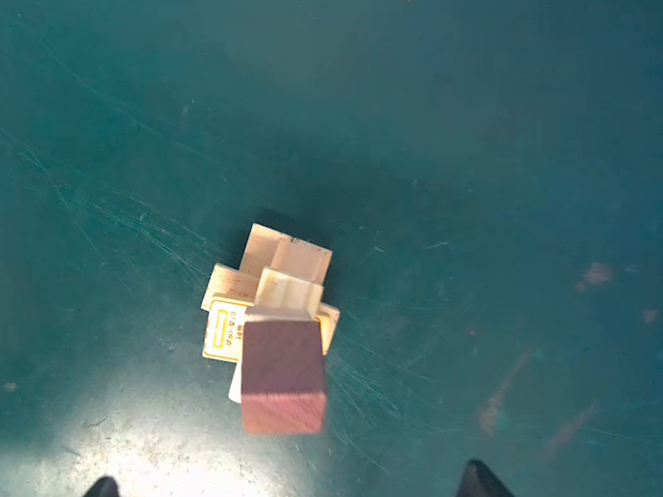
Of the spot at pixel 85,130 and the spot at pixel 641,325, the one farther from the camera is the spot at pixel 641,325.
From the lens, the spot at pixel 186,479 is about 267 millimetres away.
The estimated depth of the spot at pixel 341,492 from the camera is 281 millimetres.
The spot at pixel 40,261 appears at a camera distance of 250 millimetres.
The camera sees the spot at pixel 330,70 at a depth of 275 millimetres.
Looking through the camera, the spot at pixel 381,203 is about 281 millimetres away.
